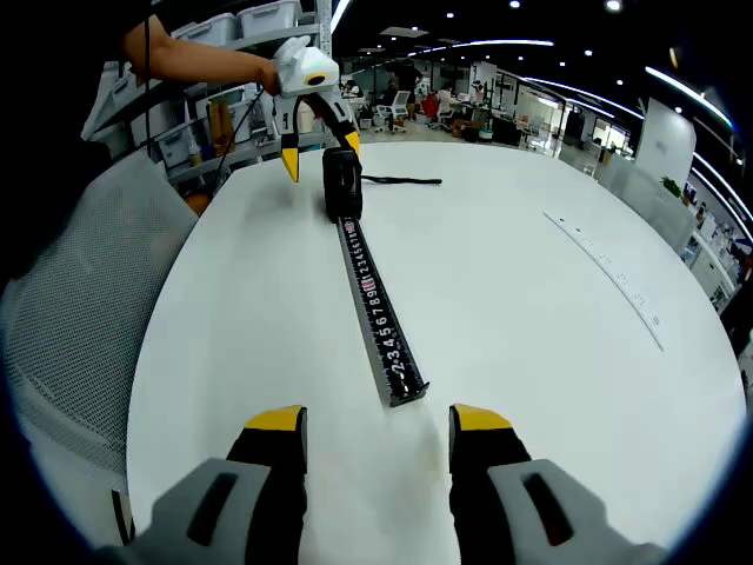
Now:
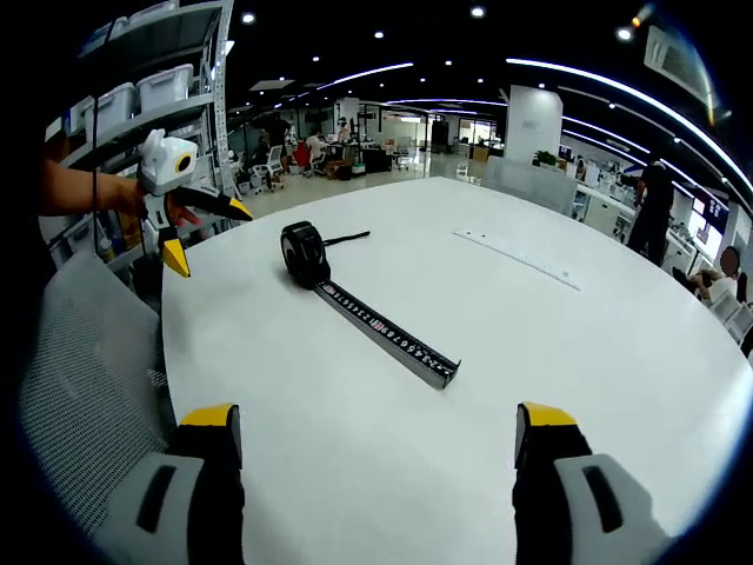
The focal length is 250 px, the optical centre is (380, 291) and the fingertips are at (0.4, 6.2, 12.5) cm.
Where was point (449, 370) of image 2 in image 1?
[412, 387]
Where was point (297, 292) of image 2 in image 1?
[321, 223]
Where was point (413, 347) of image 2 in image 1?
[388, 331]
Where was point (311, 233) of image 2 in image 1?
[347, 159]
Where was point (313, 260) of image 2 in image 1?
[343, 190]
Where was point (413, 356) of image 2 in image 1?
[380, 343]
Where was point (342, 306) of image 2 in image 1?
[349, 249]
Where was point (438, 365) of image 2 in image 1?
[402, 372]
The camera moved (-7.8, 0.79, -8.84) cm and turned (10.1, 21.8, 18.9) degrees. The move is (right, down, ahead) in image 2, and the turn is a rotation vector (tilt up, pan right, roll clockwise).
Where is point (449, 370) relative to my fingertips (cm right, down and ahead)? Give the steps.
In image 1: (412, 387)
Lens distortion: small
Without the rotation = (412, 387) rotated by (-10.1, -21.8, -18.9) degrees = (356, 440)
Shift in x = 356 - 449 = -93 px
Pixels from centre = 356 - 380 = -24 px
Depth = (focal length × move right - pixels from centre × move ahead) / shift = (250 × (-7.8) - (-24) × (-8.84)) / (-93) = (-1950 - 212.16) / (-93) = -2162.16 / (-93) = 23.2 cm
Right of the camera ≈ 6.8 cm
Down from the camera ≈ 7.8 cm
Offset = (right, down, depth) - fingertips = (6.8, 7.8, 23.2) - (0.4, 6.2, 12.5) = (6.4, 1.6, 10.7) cm
Is that point where the fingertips would close? no
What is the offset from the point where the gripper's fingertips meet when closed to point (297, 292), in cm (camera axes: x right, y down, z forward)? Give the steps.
In image 1: (321, 223)
Lens distortion: small
Without the rotation = (321, 223) rotated by (-10.1, -21.8, -18.9) degrees = (193, 303)
Shift in x = 193 - 297 = -104 px
Pixels from centre = 193 - 380 = -187 px
Depth = (focal length × move right - pixels from centre × move ahead) / shift = (250 × (-7.8) - (-187) × (-8.84)) / (-104) = (-1950 - 1653.08) / (-104) = -3603.08 / (-104) = 34.6 cm
Right of the camera ≈ -12.0 cm
Down from the camera ≈ 0.2 cm
Offset = (right, down, depth) - fingertips = (-12.0, 0.2, 34.6) - (0.4, 6.2, 12.5) = (-12.4, -6.0, 22.1) cm
Is that point where the fingertips would close? no
